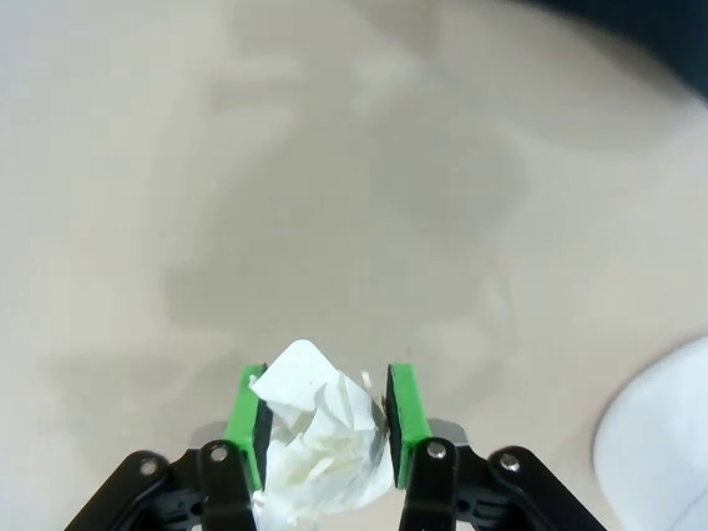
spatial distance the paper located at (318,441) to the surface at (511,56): 16 centimetres
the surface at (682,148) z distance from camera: 18 centimetres
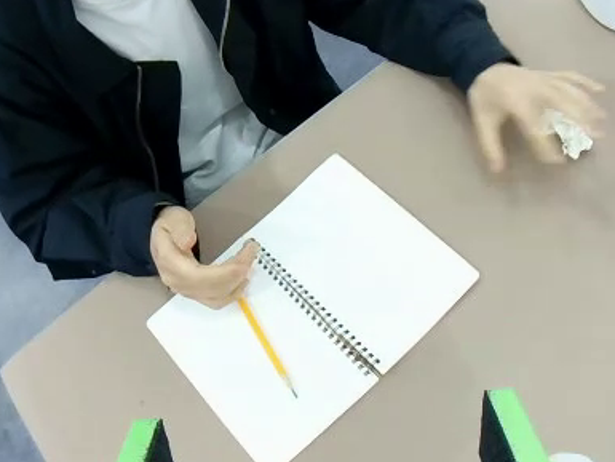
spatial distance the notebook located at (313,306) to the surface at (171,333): 15 centimetres
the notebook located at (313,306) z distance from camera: 57 centimetres
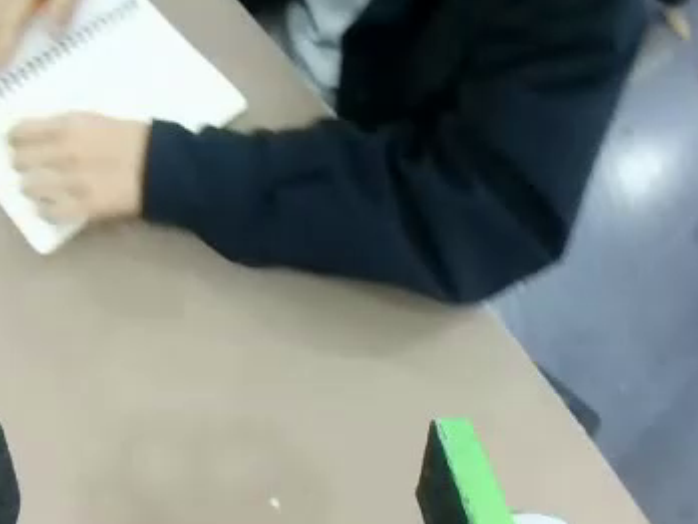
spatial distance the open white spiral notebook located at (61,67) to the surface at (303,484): 39 centimetres
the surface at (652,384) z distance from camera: 160 centimetres
